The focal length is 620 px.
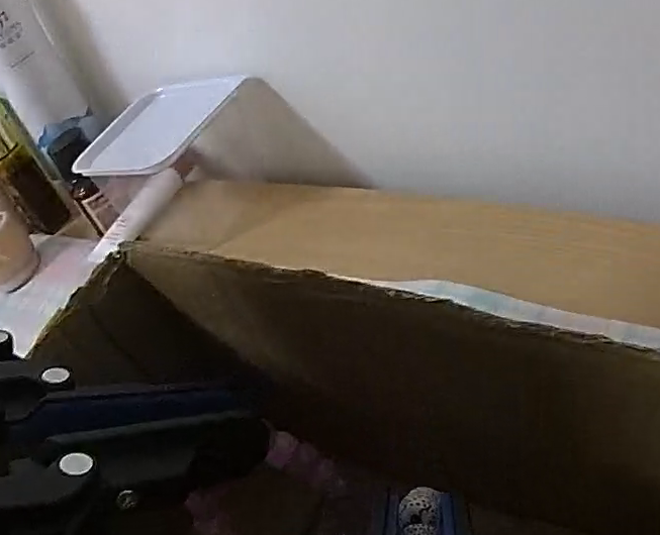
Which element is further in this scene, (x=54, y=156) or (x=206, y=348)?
(x=54, y=156)

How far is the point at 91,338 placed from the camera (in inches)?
7.39

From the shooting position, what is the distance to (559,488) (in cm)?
16.1

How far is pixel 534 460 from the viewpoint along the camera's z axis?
0.157 m

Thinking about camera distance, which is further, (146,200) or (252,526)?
(146,200)

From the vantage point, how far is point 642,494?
141 millimetres

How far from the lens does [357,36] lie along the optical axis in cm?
32.6

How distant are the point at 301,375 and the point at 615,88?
0.665ft

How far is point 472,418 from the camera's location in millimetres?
157

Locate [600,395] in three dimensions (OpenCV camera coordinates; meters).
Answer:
(0.057, 0.026, 0.121)

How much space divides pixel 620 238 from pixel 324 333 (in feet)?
0.652

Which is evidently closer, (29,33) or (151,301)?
(151,301)

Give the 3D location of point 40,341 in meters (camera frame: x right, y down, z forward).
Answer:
(-0.089, 0.020, 0.175)

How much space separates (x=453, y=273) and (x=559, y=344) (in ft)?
0.628

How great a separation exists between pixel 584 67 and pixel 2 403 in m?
0.272

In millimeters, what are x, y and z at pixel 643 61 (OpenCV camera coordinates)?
(139, -100, 250)

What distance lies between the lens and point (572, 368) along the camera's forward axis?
12.0 cm

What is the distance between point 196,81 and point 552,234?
25.4 cm

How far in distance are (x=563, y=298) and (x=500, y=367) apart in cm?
15.8

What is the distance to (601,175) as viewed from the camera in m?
0.305

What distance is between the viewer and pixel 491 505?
0.635 feet

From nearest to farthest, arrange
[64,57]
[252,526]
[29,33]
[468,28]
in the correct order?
[252,526]
[468,28]
[29,33]
[64,57]

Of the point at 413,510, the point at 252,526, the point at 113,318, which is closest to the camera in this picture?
the point at 413,510
